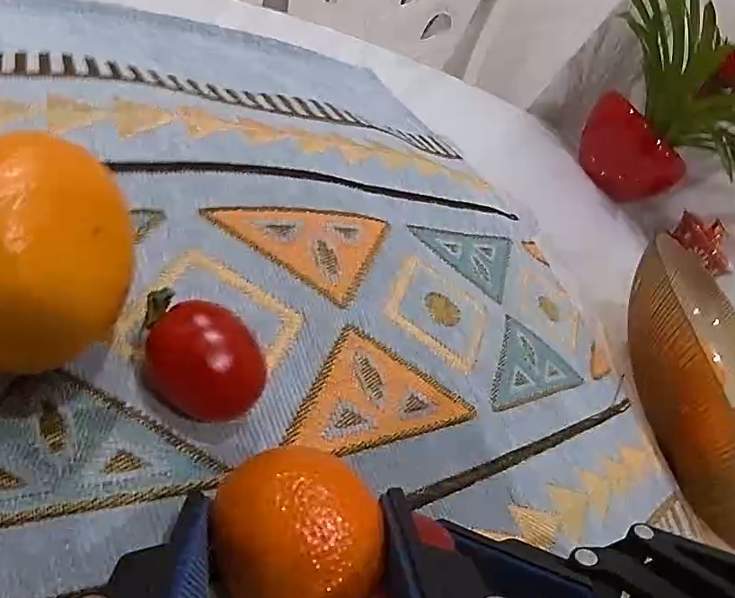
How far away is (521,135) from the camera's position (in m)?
0.600

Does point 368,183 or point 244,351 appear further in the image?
point 368,183

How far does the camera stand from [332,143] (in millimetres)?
259

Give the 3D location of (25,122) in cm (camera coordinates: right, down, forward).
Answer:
(-11.2, -6.4, 15.6)

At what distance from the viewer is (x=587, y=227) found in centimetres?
51.7

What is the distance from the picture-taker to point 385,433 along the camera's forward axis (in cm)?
16.9

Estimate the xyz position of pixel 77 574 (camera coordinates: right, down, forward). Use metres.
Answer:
(-0.059, 0.056, 0.093)

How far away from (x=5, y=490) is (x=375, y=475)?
0.102 meters

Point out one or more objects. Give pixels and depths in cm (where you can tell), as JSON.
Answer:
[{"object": "amber glass bowl", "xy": [704, 414]}, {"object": "green plant", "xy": [682, 79], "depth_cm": 58.5}, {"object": "small mandarin", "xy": [298, 538], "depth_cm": 9.5}]

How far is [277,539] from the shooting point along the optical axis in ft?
0.309

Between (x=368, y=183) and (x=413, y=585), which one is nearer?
(x=413, y=585)

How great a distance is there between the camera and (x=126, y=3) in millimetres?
292

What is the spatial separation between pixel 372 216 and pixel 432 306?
4.6 cm

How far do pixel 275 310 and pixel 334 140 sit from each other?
12.2 centimetres

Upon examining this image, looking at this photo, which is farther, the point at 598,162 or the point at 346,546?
the point at 598,162

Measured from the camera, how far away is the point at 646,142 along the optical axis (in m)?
0.626

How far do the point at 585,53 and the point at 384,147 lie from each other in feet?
1.833

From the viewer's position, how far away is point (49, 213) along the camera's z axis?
9.5 centimetres
